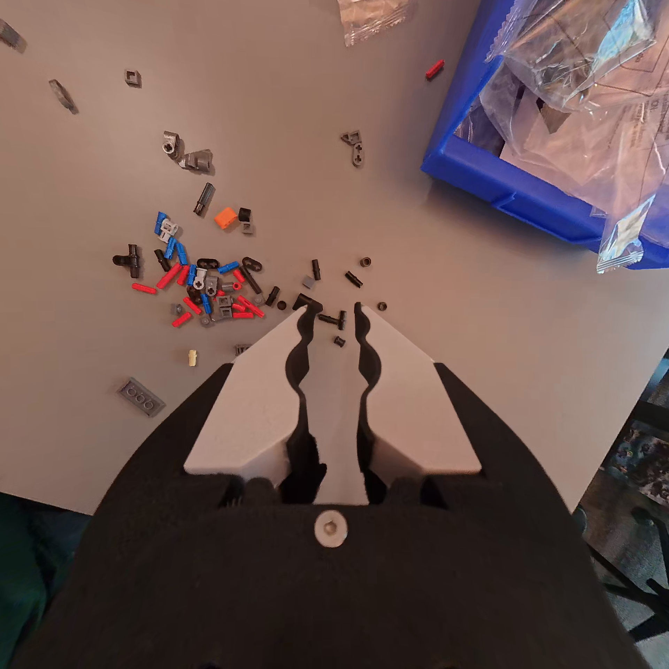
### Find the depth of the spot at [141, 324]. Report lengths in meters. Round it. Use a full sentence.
Relative to the camera, the spot at [141, 324] sits at a depth of 0.22 meters.

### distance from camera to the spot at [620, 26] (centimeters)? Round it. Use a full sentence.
The z-distance from the camera to the spot at [620, 26] is 12 centimeters.

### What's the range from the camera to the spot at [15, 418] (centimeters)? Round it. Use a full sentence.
The spot at [15, 418] lies at roughly 21 centimeters from the camera.

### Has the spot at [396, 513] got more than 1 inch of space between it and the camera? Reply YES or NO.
YES

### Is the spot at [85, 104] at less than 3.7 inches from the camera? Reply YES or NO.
NO

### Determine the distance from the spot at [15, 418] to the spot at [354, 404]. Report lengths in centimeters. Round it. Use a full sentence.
Measured point to point, the spot at [15, 418] and the spot at [354, 404] are 26 centimeters apart.

